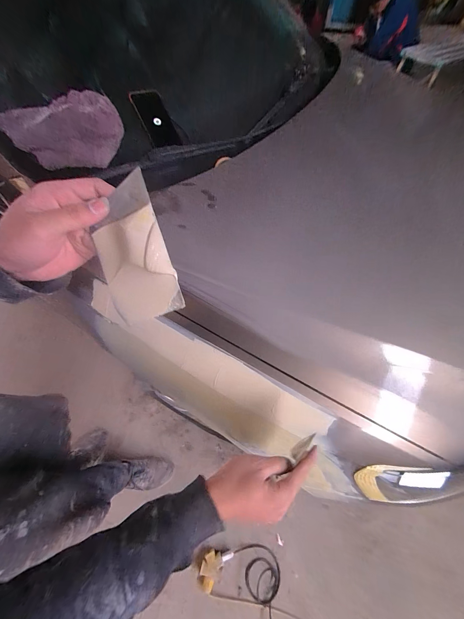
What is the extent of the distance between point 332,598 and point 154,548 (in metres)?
1.14

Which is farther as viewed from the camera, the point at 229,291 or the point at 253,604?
the point at 253,604

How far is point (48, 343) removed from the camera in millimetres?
1284

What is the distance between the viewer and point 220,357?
474mm

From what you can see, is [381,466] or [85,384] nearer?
[381,466]

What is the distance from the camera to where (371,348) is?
1.541 feet

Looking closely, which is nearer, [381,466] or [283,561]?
[381,466]

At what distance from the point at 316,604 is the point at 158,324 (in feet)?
4.05

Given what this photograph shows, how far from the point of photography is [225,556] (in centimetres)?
96.5

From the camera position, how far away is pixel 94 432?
1.19 metres

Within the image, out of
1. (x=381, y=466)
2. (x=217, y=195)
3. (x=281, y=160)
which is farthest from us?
(x=281, y=160)

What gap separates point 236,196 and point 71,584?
65.7cm

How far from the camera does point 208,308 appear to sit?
1.604ft

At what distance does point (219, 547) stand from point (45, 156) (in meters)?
1.41

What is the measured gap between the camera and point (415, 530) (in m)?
1.07

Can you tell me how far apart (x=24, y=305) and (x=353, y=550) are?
1862mm

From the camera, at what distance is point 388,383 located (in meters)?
0.46

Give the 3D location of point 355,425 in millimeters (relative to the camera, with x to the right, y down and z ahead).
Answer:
(221, 208, 441)

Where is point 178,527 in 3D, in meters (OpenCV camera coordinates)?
(-0.062, 0.254, 0.287)

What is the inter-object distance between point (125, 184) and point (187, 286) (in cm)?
25.4

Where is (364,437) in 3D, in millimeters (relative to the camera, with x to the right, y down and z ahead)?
(238, 230, 443)

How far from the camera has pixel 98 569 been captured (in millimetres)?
264

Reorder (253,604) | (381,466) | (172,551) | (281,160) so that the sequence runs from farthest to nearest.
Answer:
1. (253,604)
2. (281,160)
3. (381,466)
4. (172,551)
